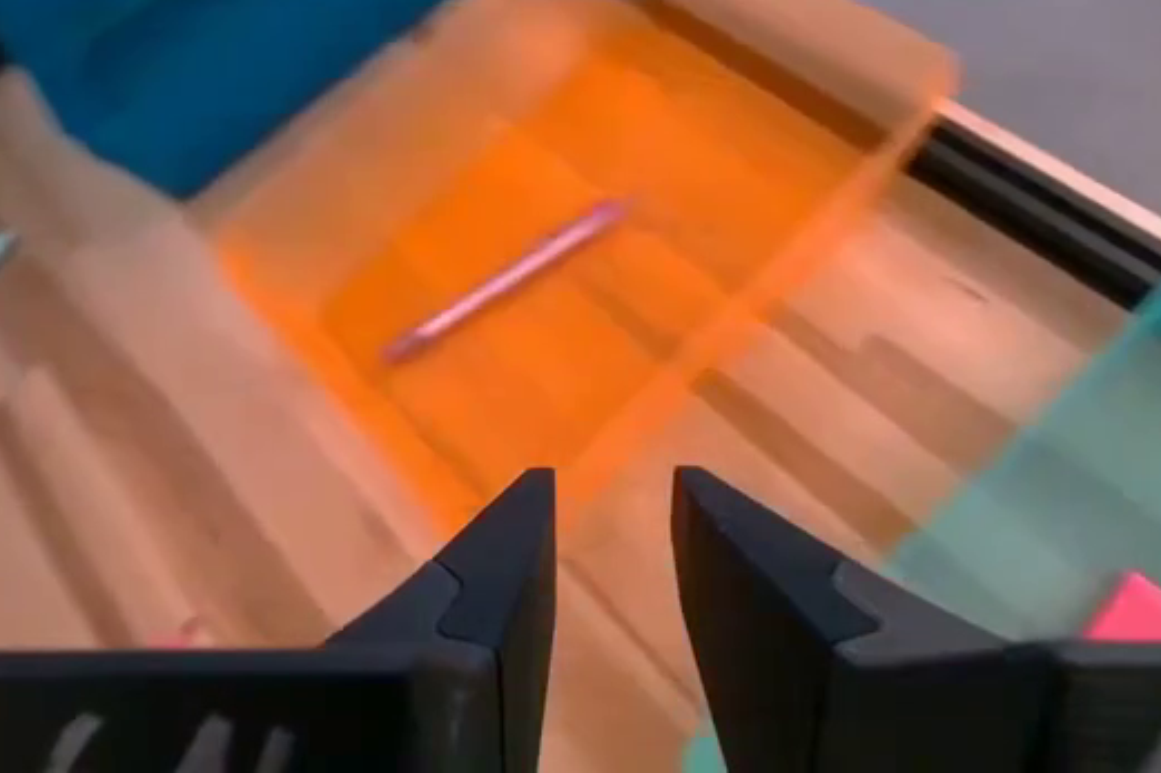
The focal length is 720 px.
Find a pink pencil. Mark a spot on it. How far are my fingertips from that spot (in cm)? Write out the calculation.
Where the fingertips would meet: at (624, 496), depth ≈ 10.9 cm
Pink pencil: at (571, 237), depth ≈ 34.3 cm
Forward = object depth − fingertip depth = 34.3 − 10.9 = 23.4 cm
Right of the fingertips ≈ -0.3 cm
Down from the fingertips ≈ -8.3 cm
Total distance = √(forward² + right² + down²) = √(23.4² + (-0.3)² + (-8.3)²) = 24.8 cm
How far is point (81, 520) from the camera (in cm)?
34.4
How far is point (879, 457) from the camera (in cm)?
28.6
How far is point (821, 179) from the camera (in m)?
0.332
